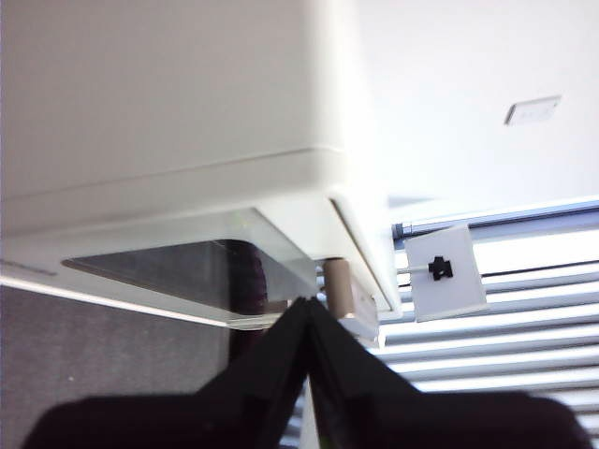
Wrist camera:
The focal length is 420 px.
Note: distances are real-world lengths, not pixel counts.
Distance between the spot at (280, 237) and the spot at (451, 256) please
126.9 cm

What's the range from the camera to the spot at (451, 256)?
133.2 cm

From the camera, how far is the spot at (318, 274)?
20.9 cm

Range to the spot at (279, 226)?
14.3 cm

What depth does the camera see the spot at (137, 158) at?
13.2 cm

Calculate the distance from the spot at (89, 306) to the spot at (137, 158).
20.4 cm

